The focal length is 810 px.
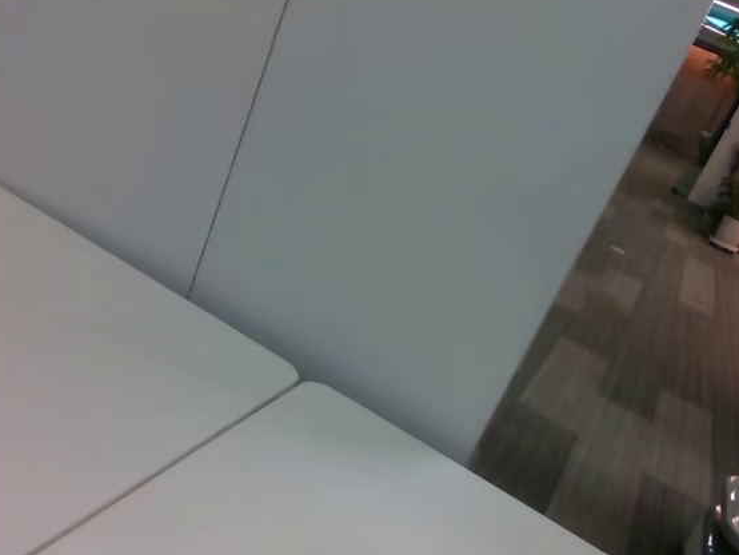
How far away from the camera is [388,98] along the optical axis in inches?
32.29

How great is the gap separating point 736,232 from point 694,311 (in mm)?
2136

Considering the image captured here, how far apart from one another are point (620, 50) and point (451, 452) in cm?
44.3

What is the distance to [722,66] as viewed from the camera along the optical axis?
20.279ft

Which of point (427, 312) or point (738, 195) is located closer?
point (427, 312)

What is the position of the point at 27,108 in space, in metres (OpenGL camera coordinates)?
(-0.419, 0.207, -0.989)

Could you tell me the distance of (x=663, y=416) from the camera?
296.3 centimetres

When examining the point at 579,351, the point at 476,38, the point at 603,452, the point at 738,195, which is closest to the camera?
the point at 476,38

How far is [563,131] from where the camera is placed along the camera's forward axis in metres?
0.768

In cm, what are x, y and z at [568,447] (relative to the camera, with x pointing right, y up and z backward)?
(60.3, -51.7, -249.9)

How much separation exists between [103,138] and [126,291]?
193 millimetres

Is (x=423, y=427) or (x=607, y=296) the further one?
(x=607, y=296)

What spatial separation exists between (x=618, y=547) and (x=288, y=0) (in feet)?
5.750

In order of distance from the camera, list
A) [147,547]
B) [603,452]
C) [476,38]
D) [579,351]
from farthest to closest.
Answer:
1. [579,351]
2. [603,452]
3. [476,38]
4. [147,547]

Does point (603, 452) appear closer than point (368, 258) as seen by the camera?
No

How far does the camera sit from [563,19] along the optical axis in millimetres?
745

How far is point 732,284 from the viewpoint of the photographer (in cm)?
518.2

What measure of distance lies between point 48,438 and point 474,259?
433 mm

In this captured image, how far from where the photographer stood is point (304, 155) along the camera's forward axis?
0.870m

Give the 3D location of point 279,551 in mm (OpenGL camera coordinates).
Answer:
(-69, -211, -625)

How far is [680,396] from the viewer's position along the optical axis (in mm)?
3194

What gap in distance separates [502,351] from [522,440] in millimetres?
1667

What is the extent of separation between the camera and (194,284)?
962 mm
